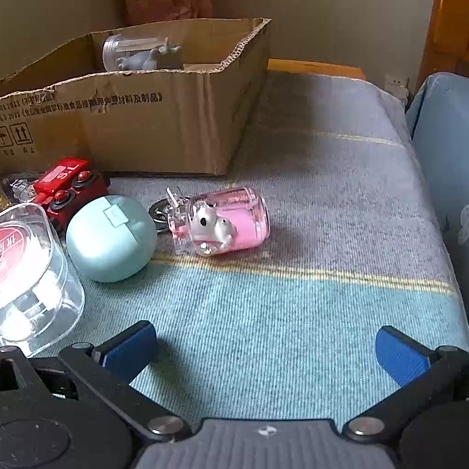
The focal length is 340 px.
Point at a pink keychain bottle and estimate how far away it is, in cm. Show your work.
Location: (226, 220)
Edges: (168, 222), (268, 220)
Apparent size = sqrt((268 - 168)^2 + (222 - 220)^2) = 100 px
Actual size ≈ 5.2 cm
Depth = focal length * actual size / apparent size = 340 * 5.2 / 100 = 17.7 cm
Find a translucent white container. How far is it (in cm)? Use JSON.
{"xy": [11, 286], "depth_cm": 11.8}
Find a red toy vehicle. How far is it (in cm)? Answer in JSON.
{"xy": [69, 185], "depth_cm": 18.8}
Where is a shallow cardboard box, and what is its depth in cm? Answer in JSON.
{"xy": [132, 121], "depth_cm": 19.1}
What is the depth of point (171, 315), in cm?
15.7
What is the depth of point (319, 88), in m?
0.351
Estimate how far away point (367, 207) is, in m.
0.214
